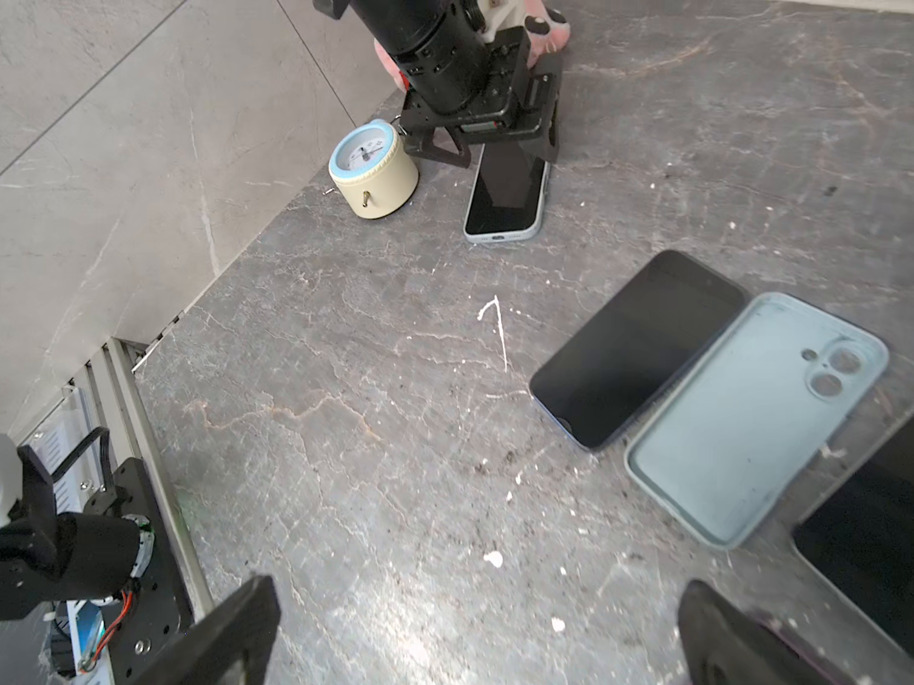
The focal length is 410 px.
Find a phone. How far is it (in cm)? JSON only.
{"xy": [598, 382], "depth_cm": 28.7}
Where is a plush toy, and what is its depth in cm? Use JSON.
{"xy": [546, 26], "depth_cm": 40.1}
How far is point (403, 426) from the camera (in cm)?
33.6
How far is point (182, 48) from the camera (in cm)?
45.8
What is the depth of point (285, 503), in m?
0.347
